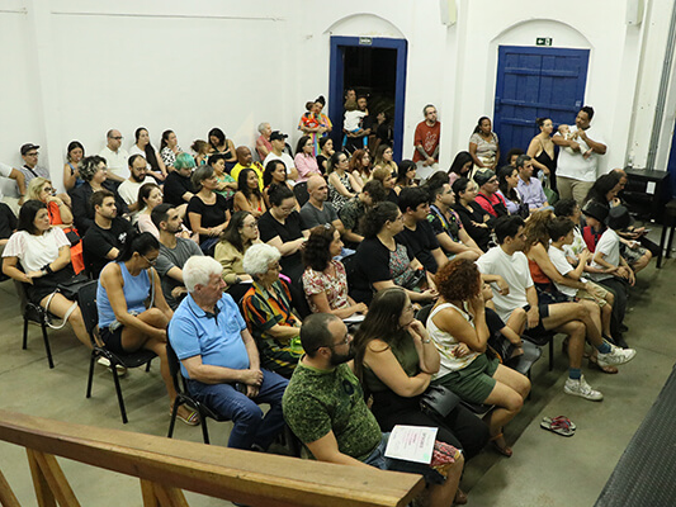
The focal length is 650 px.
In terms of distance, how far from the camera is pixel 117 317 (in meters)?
4.04

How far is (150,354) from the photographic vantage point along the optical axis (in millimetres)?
4225

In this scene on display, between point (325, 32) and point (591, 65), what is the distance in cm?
435

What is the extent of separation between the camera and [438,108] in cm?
992

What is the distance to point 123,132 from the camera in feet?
29.0

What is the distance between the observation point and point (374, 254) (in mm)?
4563

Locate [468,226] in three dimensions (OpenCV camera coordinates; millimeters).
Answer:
(1237, -258, 6177)

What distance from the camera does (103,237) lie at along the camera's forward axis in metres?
5.10

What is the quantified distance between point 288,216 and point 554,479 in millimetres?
2839

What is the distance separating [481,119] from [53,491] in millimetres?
8284

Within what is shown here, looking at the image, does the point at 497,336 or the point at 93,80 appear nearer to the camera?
the point at 497,336

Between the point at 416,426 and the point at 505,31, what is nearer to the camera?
the point at 416,426

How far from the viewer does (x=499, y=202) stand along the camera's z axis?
6.60 m

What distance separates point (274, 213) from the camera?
17.3 ft

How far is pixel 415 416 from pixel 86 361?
2.85m

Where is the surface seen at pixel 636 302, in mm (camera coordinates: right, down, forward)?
(2934, 481, 6425)

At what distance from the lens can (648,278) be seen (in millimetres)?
7097

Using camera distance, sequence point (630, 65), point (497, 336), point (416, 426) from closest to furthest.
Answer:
1. point (416, 426)
2. point (497, 336)
3. point (630, 65)

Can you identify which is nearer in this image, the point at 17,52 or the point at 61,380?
the point at 61,380

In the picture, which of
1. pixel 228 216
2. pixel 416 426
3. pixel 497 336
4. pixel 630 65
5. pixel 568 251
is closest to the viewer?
pixel 416 426

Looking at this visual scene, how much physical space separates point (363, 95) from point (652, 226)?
5546 mm

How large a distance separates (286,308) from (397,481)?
9.67ft

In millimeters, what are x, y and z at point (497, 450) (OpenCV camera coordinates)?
(980, 1209, 4001)
